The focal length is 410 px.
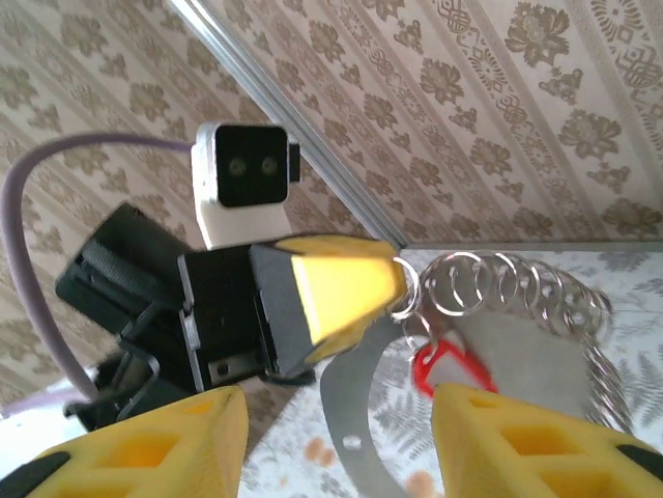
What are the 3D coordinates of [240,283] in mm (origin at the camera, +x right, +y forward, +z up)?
(-45, 193, -17)

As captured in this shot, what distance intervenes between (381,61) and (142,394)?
0.524 metres

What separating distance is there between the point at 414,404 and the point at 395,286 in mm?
481

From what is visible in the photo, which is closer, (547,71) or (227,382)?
(227,382)

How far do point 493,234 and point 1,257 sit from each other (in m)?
0.810

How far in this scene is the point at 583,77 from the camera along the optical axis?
1.390 ft

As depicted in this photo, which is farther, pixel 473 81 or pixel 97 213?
pixel 97 213

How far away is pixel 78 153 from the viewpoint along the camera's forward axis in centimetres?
66.3

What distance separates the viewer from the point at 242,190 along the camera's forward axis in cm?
20.5

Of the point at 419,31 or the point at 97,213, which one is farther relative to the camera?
the point at 97,213

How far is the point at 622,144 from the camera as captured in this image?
454 millimetres

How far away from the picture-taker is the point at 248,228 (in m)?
0.209

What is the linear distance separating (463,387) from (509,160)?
559 mm

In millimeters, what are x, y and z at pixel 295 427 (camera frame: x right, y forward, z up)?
(-69, 713, -317)

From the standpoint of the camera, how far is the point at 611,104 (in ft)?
1.400

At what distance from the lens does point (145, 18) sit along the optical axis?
707 millimetres

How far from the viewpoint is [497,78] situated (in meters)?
0.488

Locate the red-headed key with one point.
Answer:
[443, 363]
